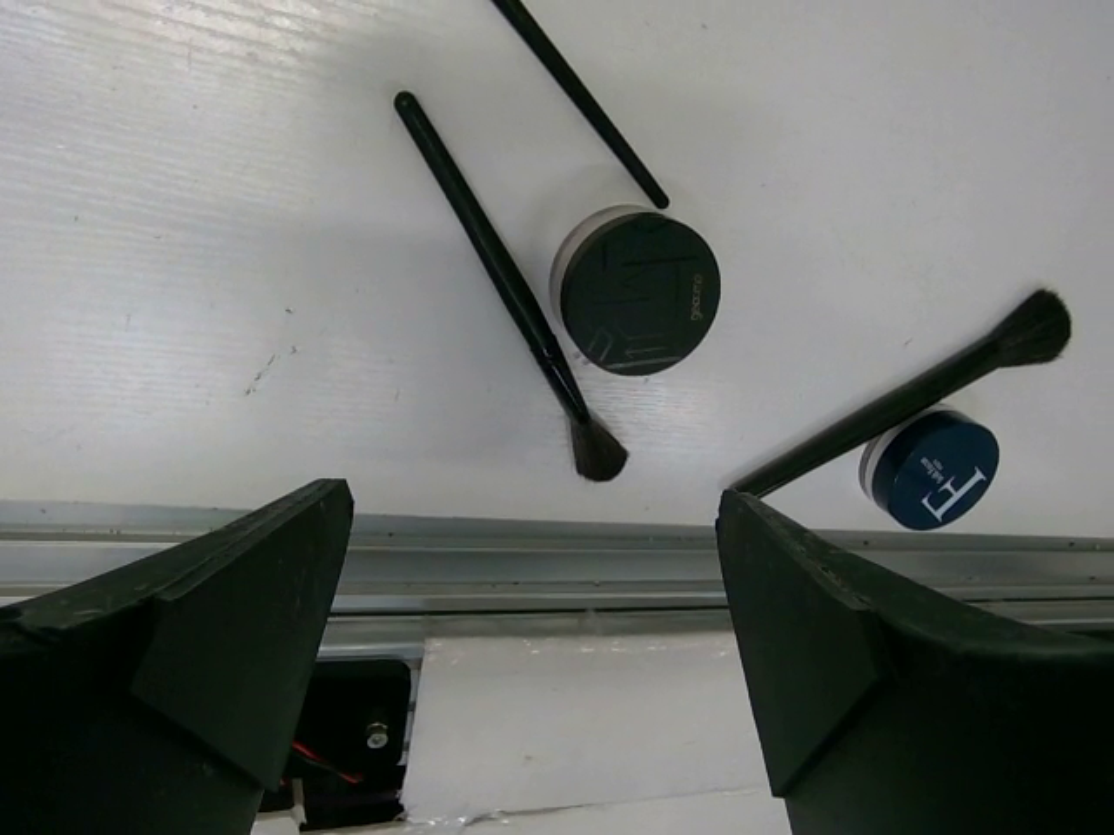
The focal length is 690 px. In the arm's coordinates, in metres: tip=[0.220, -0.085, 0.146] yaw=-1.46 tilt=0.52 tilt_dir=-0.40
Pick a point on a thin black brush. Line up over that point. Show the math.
Thin black brush: pixel (601, 456)
Spot straight below the gripper: (451, 322)
Error right in the picture ≈ 0.062 m
Error up in the picture ≈ -0.064 m
Picture right, in the arm's axes = (cos(yaw), sin(yaw)) = (cos(-1.46), sin(-1.46)) = (0.111, -0.994)
Picture up, in the arm's axes = (-sin(yaw), cos(yaw)) = (0.994, 0.111)
Move = error right * picture right + error up * picture up = 0.062 * (0.111, -0.994) + (-0.064) * (0.994, 0.111) = (-0.057, -0.069) m
New position = tip + move = (0.220, -0.085) + (-0.057, -0.069) = (0.163, -0.154) m
Distance to move = sqrt((-0.057)^2 + (-0.069)^2) = 0.089 m
Lined up before the move (within 0.02 m)? 0.089 >= 0.02, so no
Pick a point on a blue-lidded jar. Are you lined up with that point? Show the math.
Blue-lidded jar: pixel (926, 470)
Spot straight below the gripper: (451, 322)
Error right in the picture ≈ 0.227 m
Error up in the picture ≈ -0.085 m
Picture right, in the arm's axes = (cos(yaw), sin(yaw)) = (cos(-1.46), sin(-1.46)) = (0.111, -0.994)
Picture up, in the arm's axes = (-sin(yaw), cos(yaw)) = (0.994, 0.111)
Move = error right * picture right + error up * picture up = 0.227 * (0.111, -0.994) + (-0.085) * (0.994, 0.111) = (-0.059, -0.235) m
New position = tip + move = (0.220, -0.085) + (-0.059, -0.235) = (0.161, -0.320) m
Distance to move = sqrt((-0.059)^2 + (-0.235)^2) = 0.242 m
Lined up (within 0.02 m)? 0.242 >= 0.02, so no
